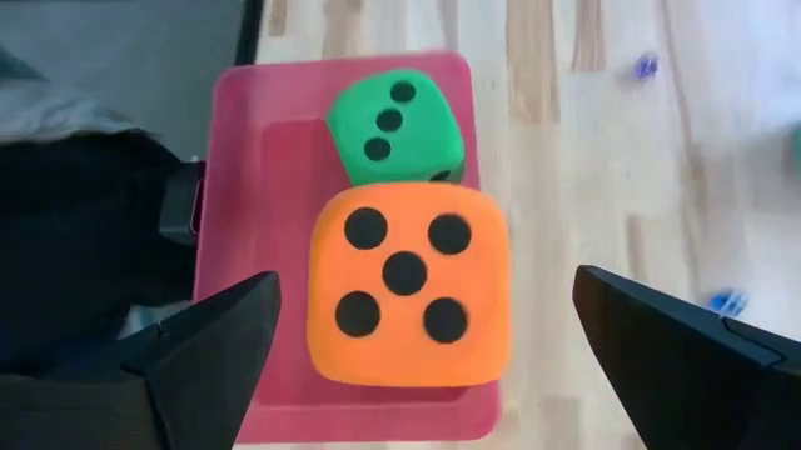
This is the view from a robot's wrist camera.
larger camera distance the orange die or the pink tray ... the pink tray
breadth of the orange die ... 8 cm
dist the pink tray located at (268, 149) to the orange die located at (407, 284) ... 24 cm
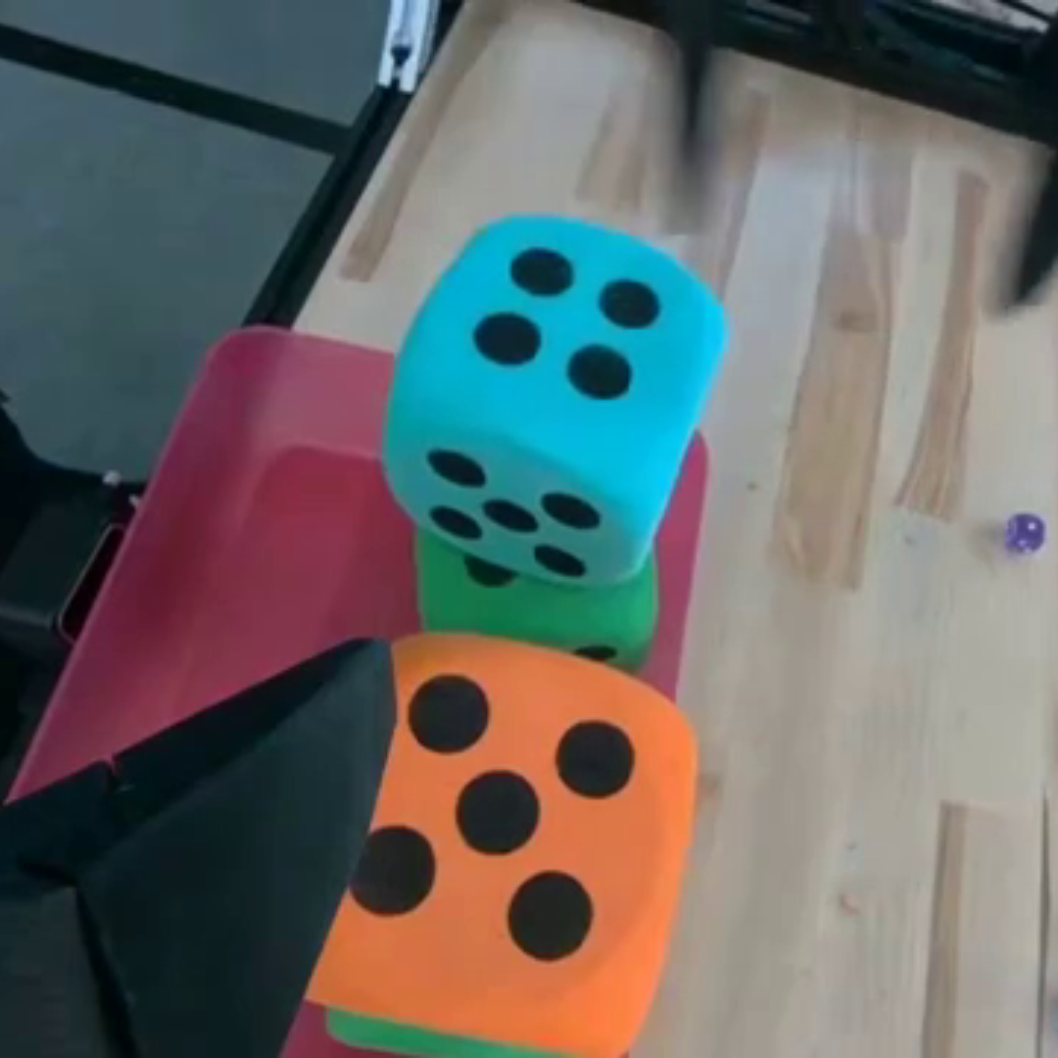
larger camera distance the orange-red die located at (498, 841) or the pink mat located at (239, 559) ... the pink mat
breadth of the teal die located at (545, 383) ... 8 cm
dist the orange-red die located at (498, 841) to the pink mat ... 23 cm
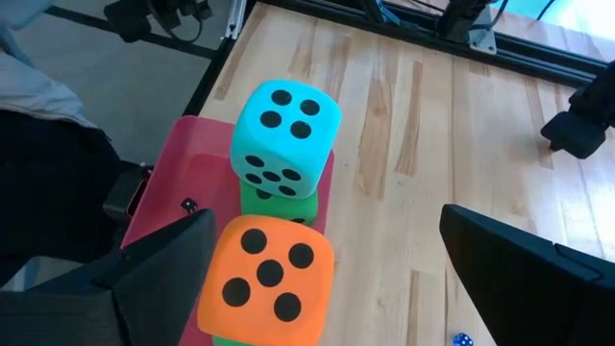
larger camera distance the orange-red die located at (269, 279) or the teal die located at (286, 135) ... the teal die
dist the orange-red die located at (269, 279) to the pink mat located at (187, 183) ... 23 cm
